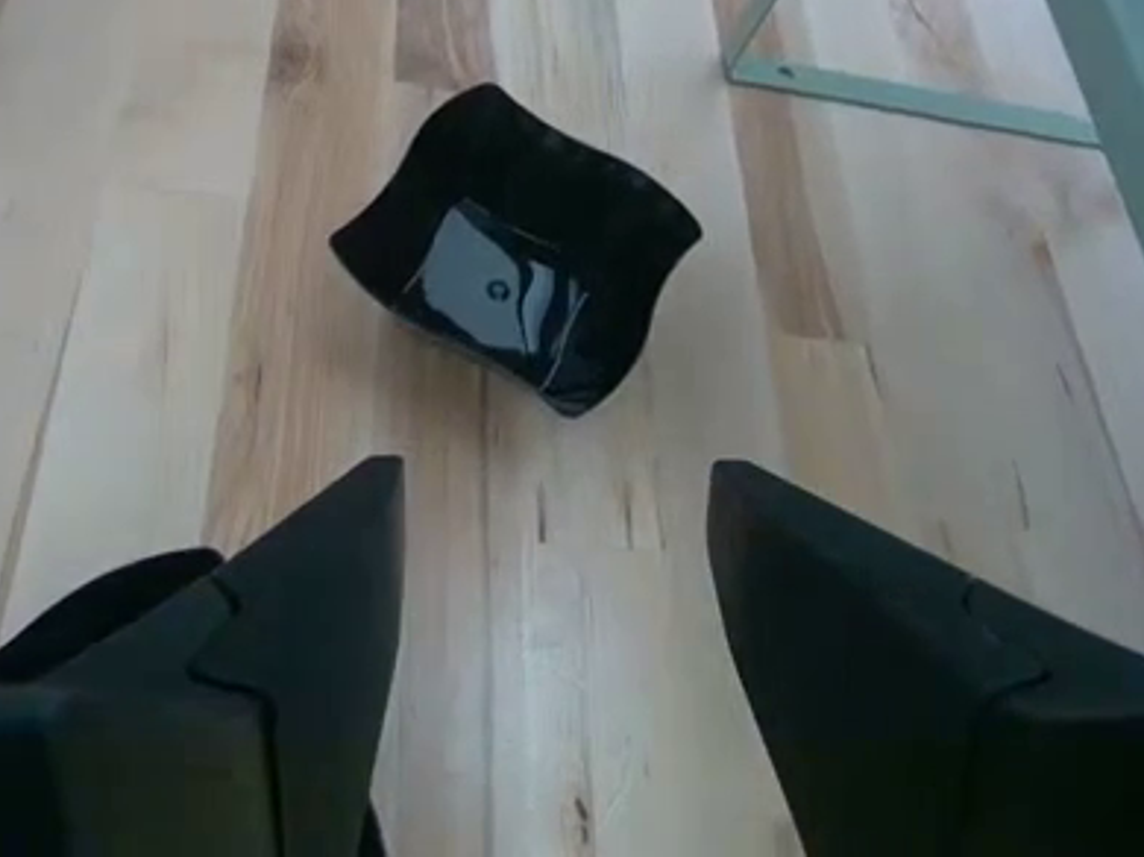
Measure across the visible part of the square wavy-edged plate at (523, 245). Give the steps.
True size ≈ 8.7 cm
Edge pixels: (396, 168), (649, 322)
Apparent size = √((649 - 396)² + (322 - 168)²) = 296 px
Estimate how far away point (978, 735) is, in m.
0.059
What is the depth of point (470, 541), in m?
0.264
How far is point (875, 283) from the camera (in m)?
0.344
